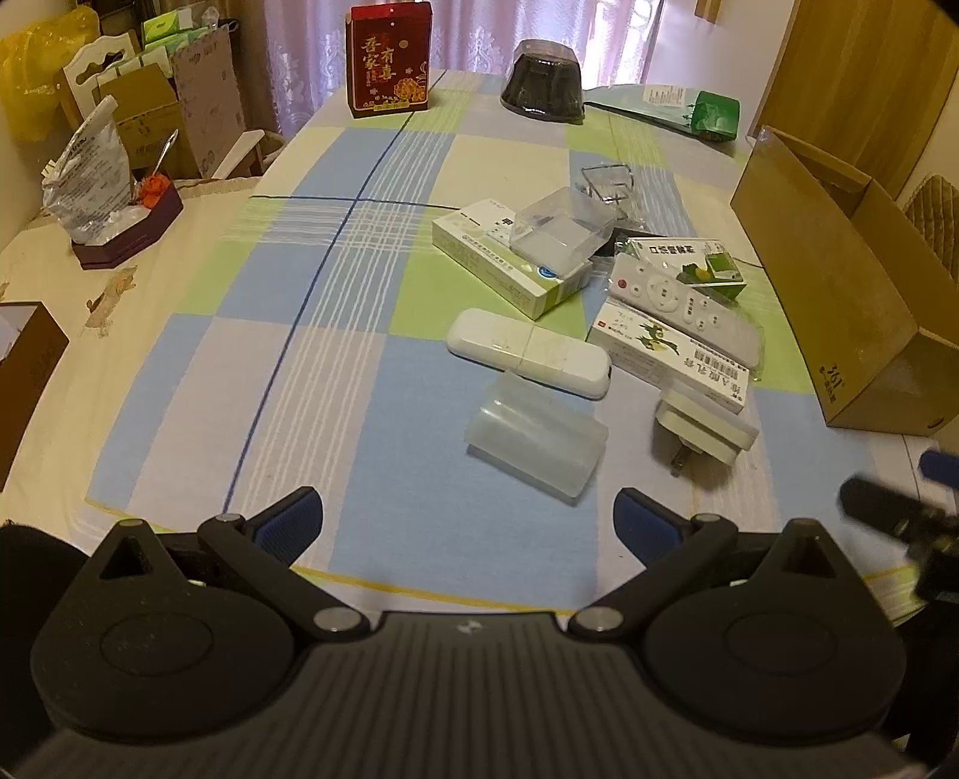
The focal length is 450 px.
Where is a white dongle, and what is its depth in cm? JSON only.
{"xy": [528, 353], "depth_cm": 29.5}
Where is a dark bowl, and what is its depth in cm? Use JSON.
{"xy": [542, 81], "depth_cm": 52.1}
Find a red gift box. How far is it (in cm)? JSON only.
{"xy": [390, 57], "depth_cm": 45.8}
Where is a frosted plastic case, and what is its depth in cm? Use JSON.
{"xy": [536, 440], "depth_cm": 24.6}
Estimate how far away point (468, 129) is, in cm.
51.5
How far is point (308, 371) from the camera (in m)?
0.291
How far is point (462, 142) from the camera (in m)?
0.492
